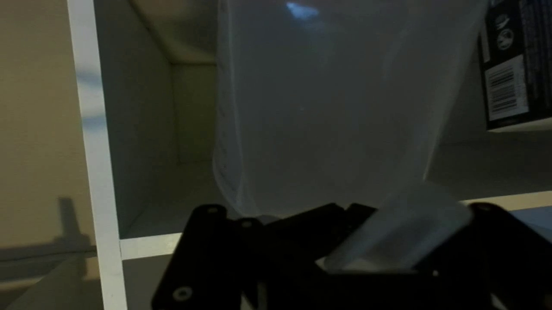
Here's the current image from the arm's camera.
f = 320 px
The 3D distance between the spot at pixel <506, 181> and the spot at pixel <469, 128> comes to forty-two centimetres.
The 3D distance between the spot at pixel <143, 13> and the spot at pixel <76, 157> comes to thirty-five centimetres.
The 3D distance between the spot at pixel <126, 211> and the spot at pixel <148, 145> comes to eleven centimetres.
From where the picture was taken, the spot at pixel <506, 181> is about thirty centimetres away.
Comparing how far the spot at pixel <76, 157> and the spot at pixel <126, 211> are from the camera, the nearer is the spot at pixel <126, 211>.
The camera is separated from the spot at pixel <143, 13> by thirty centimetres.
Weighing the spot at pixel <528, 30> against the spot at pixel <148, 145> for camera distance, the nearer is the spot at pixel <528, 30>.
